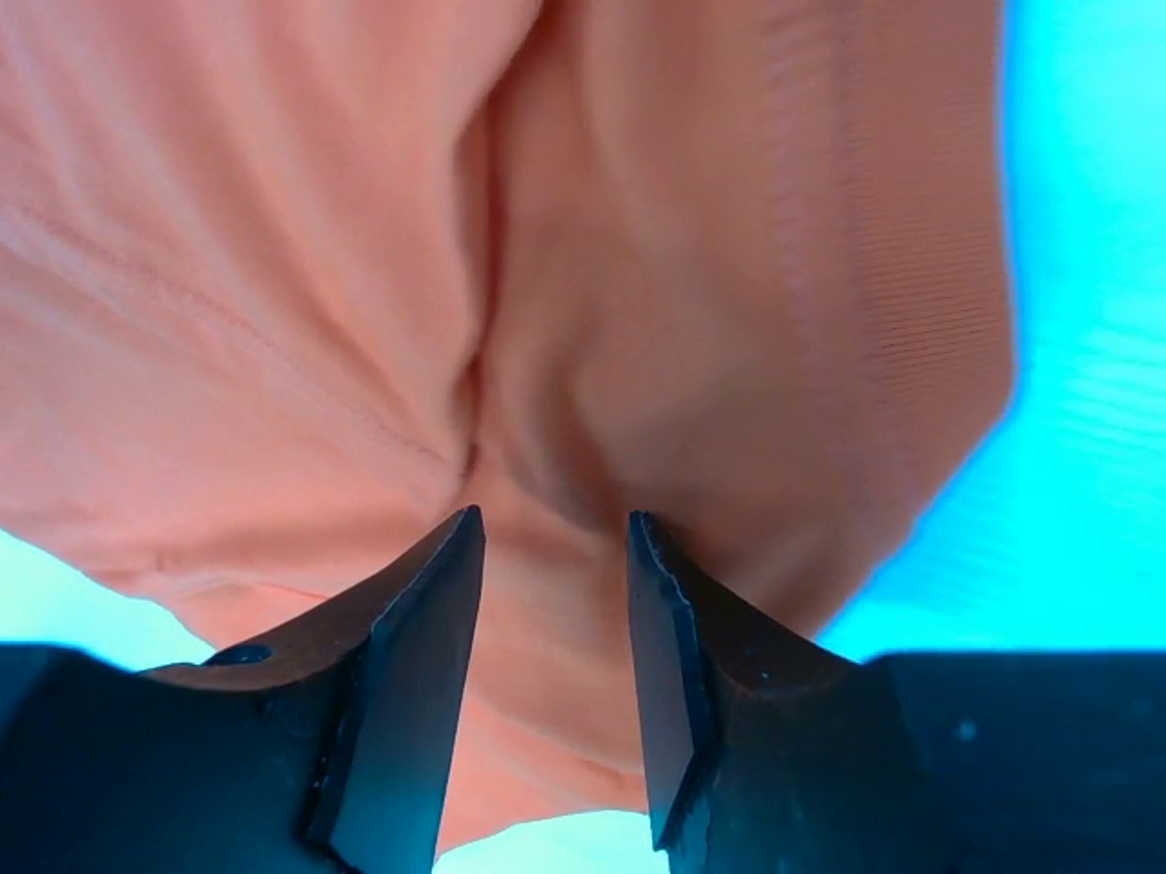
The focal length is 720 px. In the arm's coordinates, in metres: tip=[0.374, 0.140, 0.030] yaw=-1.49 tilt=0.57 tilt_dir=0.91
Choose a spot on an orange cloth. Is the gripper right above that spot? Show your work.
Orange cloth: pixel (357, 272)
Spot straight below the gripper: (575, 502)
Gap right in the picture ≈ -0.053 m
Gap up in the picture ≈ 0.044 m
Picture right, in the arm's axes = (cos(yaw), sin(yaw)) = (cos(-1.49), sin(-1.49)) = (0.081, -0.997)
Picture up, in the arm's axes = (-sin(yaw), cos(yaw)) = (0.997, 0.081)
Move = gap right × picture right + gap up × picture up = -0.053 × (0.081, -0.997) + 0.044 × (0.997, 0.081) = (0.040, 0.056) m
Goal = tip + move = (0.374, 0.140) + (0.040, 0.056) = (0.414, 0.196) m
Distance to move = √(0.040² + 0.056²) = 0.069 m
Lined up (within 0.02 m)? 0.069 ≥ 0.02, so no
